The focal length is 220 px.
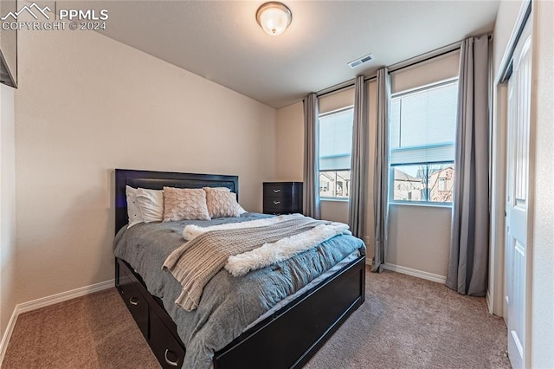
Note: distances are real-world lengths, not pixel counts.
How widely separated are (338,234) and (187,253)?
124 centimetres

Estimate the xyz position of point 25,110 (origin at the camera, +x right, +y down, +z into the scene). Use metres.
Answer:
(-2.18, -0.64, 1.94)

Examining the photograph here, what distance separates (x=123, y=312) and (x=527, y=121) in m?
3.12

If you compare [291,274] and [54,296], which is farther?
[54,296]

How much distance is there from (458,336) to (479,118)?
1.98 m

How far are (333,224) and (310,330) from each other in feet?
2.94

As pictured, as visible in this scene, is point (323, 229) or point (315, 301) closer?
point (315, 301)

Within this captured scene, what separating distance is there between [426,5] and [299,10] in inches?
42.8

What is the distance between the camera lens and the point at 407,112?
287cm

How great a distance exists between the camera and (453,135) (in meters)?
2.51

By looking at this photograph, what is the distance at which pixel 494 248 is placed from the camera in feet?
6.24

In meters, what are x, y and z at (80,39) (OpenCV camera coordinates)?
(-1.96, -1.45, 2.23)

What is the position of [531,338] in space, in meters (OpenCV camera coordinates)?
(1.10, 0.66, 0.97)

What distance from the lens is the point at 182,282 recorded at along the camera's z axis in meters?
1.19

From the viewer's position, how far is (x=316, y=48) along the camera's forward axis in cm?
253

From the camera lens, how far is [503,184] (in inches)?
73.7

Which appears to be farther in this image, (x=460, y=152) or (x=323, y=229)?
(x=460, y=152)

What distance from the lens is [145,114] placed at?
2.68 m

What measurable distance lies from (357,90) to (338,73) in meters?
0.36

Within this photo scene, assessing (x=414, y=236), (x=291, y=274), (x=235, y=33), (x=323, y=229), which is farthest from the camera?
(x=414, y=236)

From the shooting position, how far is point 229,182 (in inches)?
136

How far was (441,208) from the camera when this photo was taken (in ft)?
8.46

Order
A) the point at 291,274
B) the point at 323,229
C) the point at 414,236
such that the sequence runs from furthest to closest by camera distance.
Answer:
the point at 414,236
the point at 323,229
the point at 291,274
